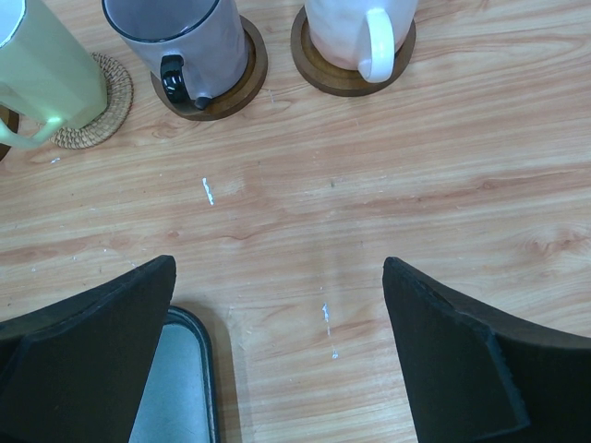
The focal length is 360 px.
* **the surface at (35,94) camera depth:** 26.0 cm
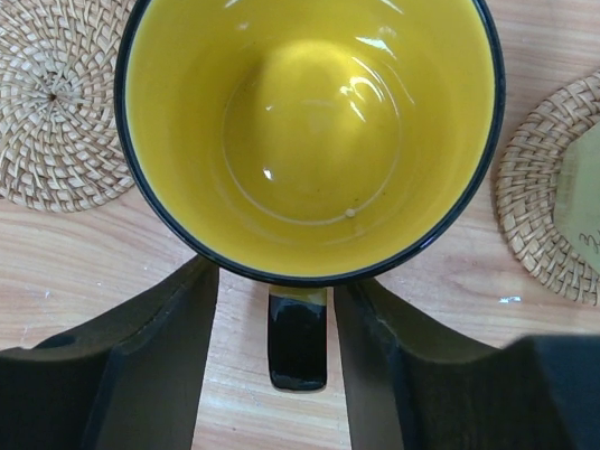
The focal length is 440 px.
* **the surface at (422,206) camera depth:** 11.2 cm
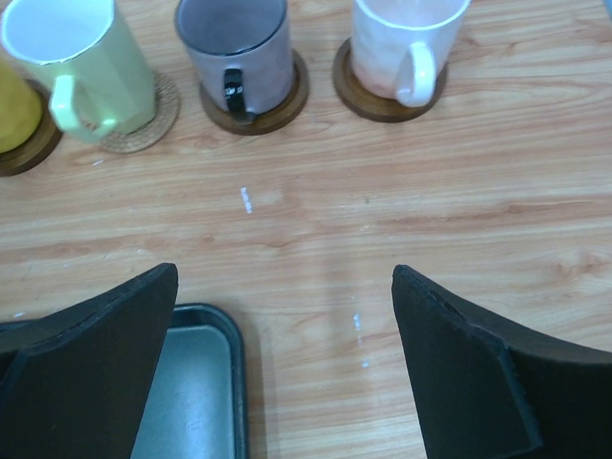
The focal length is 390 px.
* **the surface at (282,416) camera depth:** 29.1 cm
